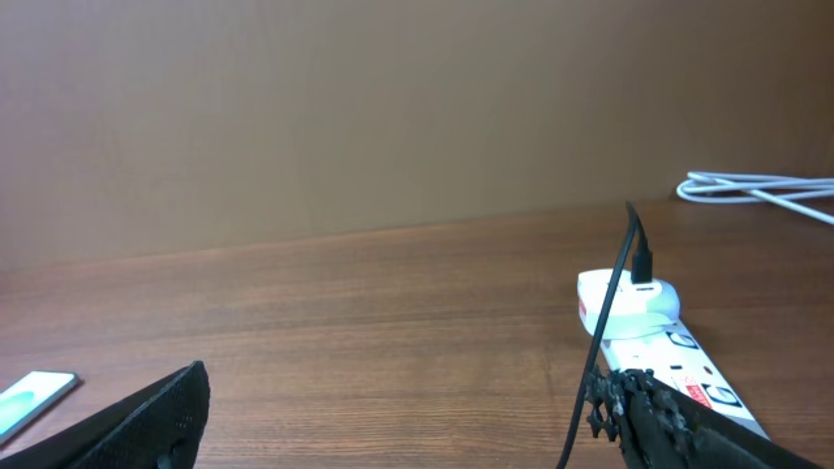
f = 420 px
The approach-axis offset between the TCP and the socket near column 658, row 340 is 18.0 centimeters.
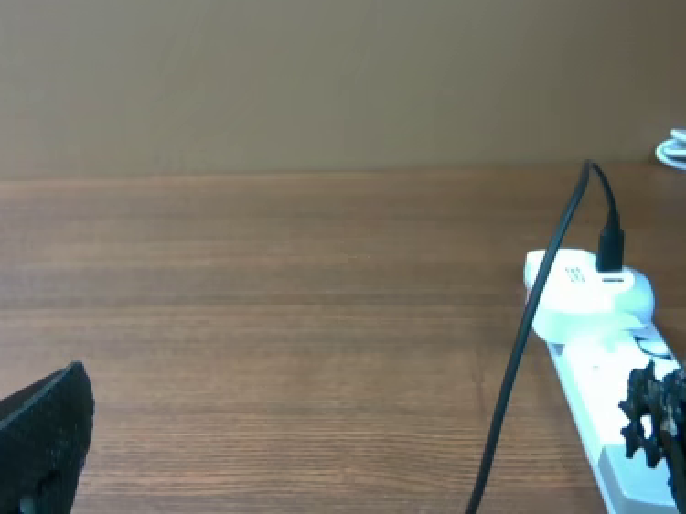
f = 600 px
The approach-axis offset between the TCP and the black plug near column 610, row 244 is 22.8 centimeters.
